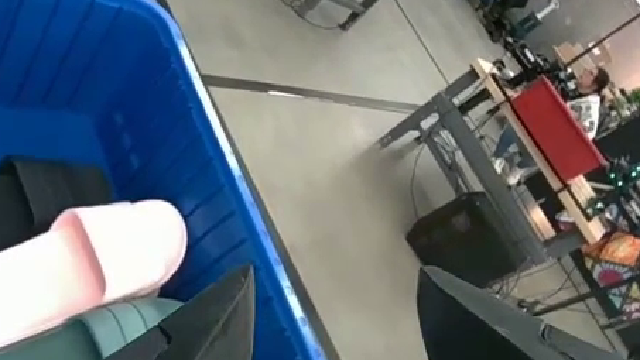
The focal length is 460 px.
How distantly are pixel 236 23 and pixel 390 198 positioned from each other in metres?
1.450

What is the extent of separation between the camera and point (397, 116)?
12.674 feet

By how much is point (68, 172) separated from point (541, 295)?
3.611 metres

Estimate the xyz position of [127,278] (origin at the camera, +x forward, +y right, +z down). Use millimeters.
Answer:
(406, -174, 89)

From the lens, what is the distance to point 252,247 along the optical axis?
1.498ft

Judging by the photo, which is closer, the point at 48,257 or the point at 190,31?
the point at 48,257

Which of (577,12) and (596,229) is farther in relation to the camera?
(577,12)

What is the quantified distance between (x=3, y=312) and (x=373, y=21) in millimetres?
4721

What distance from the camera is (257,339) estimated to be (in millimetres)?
455

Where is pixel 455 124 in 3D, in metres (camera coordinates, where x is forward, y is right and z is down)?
(3.012, 0.866, -0.350)

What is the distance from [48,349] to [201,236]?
0.186 meters

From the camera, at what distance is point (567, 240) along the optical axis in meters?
2.696

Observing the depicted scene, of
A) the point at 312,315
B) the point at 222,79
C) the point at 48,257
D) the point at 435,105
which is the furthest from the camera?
the point at 435,105

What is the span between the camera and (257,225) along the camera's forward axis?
46.3cm

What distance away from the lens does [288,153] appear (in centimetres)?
249.5

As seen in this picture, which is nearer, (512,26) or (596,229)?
(596,229)

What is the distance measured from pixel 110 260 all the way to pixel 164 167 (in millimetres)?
154

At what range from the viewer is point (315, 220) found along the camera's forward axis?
91.73 inches

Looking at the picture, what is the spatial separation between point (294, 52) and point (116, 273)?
2.914m

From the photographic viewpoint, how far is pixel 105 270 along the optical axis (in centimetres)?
39.5

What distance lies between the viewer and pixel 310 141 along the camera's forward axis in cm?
271.0

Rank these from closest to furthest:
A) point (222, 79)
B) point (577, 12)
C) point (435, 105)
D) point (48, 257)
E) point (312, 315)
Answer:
point (48, 257) < point (312, 315) < point (222, 79) < point (435, 105) < point (577, 12)

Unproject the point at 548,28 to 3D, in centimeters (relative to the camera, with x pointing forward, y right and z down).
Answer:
(592.1, 284.3, -187.3)
